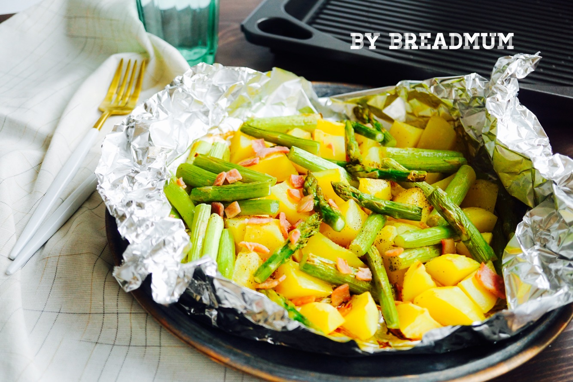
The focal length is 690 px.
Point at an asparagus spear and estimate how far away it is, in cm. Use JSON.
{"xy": [452, 218], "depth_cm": 39.0}
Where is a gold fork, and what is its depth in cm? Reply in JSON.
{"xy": [72, 165], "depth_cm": 43.1}
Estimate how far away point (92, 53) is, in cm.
56.0
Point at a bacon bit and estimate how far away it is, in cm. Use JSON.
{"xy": [491, 281], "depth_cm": 36.6}
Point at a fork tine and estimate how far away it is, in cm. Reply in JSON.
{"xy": [137, 87], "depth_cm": 51.3}
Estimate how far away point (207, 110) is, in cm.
46.8
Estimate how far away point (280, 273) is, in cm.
37.4
